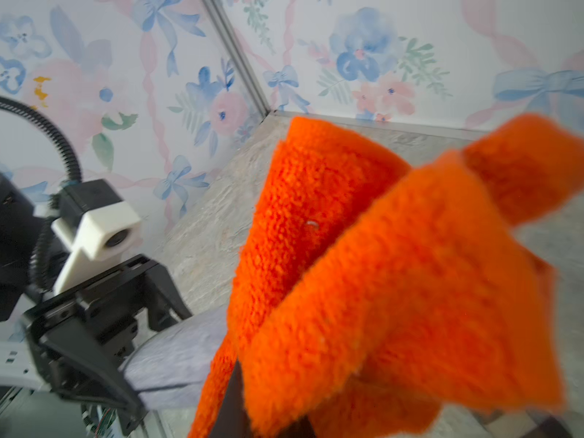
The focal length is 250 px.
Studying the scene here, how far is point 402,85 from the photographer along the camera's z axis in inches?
20.87

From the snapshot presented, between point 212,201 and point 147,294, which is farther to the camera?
point 212,201

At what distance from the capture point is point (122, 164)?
2.010 ft

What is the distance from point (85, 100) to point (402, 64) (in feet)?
2.25

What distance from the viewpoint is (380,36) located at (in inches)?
19.01

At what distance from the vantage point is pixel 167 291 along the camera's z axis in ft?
0.72

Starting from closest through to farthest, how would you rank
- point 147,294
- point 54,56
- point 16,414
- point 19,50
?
point 147,294 → point 19,50 → point 54,56 → point 16,414

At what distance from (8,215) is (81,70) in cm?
50.6

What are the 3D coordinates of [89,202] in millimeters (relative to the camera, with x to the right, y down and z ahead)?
(-135, -10, 149)

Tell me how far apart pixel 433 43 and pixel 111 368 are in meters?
0.59

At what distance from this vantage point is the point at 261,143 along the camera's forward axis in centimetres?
76.1

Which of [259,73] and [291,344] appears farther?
[259,73]

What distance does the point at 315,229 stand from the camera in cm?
7.7

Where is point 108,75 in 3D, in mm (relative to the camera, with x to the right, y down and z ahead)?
(-436, -316, 533)

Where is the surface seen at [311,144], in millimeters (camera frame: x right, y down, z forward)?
(5, -21, 75)

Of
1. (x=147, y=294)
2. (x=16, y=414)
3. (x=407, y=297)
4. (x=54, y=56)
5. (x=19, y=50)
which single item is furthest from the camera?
(x=16, y=414)

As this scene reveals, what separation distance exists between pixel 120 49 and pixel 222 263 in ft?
1.75

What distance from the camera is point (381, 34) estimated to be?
18.90 inches

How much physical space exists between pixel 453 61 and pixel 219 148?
0.64 meters

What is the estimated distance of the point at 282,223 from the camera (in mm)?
75

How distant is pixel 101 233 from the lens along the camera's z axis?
145mm

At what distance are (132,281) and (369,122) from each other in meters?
0.60

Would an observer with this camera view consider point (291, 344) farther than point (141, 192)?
No
